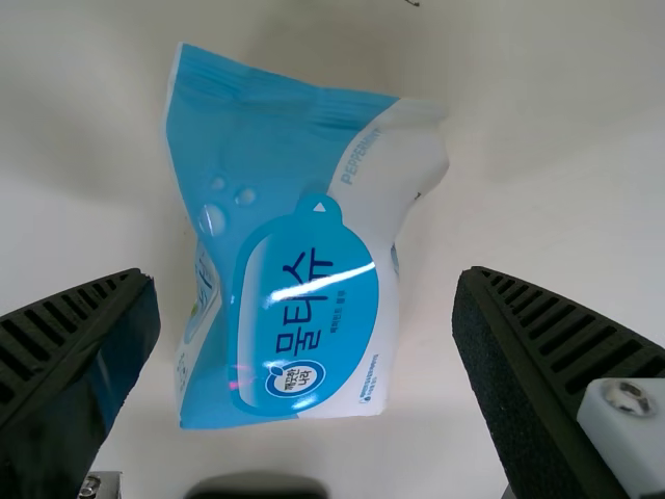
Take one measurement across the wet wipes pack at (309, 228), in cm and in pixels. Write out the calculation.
True size ≈ 9.9 cm
Edges: (303, 83), (317, 417)
Size in pixels = sqrt((317 - 303)^2 + (417 - 83)^2) = 334 px
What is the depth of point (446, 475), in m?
0.26
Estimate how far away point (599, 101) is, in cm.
16.8
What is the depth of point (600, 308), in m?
0.22
